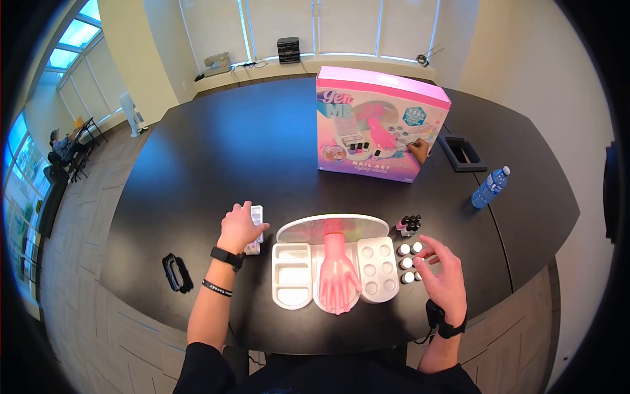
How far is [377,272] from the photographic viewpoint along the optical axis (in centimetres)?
41.5

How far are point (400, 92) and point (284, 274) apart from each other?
491mm

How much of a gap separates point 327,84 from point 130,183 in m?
1.02

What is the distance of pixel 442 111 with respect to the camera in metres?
0.36

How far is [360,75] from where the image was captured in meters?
0.38

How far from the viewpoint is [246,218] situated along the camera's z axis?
0.41 metres

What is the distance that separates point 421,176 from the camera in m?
0.62

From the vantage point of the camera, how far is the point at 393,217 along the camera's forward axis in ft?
1.80

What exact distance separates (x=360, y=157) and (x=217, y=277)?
0.46 metres

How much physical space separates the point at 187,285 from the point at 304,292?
324mm

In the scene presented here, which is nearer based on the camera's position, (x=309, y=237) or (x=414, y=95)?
(x=414, y=95)

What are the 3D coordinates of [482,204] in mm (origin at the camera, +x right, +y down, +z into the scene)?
(594, 42, 517)

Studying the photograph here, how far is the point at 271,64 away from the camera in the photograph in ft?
6.65

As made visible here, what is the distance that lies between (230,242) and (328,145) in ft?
1.16

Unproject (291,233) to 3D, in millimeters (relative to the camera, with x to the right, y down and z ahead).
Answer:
(-47, 99, 473)

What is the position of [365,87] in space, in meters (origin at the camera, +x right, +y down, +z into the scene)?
(0.112, -0.221, 0.372)

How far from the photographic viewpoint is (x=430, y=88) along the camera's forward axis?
0.37m

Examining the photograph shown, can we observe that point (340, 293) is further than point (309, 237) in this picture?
No

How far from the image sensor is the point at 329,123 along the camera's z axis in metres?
0.47

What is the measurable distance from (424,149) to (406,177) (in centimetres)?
12.6
